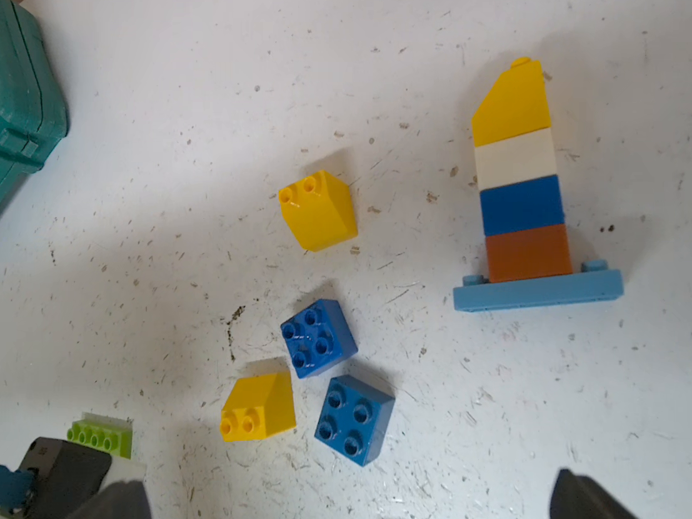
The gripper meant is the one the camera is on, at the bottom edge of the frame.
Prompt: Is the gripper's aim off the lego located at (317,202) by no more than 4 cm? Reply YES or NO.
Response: YES

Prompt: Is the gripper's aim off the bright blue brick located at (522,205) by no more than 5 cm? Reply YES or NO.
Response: NO

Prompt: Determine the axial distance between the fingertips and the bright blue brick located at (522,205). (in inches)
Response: 4.3 in

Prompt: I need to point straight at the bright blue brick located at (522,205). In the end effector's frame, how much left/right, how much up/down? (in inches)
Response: 2.9 in to the right and 1.2 in up

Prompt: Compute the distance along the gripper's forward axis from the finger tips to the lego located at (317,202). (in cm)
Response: 15.9 cm

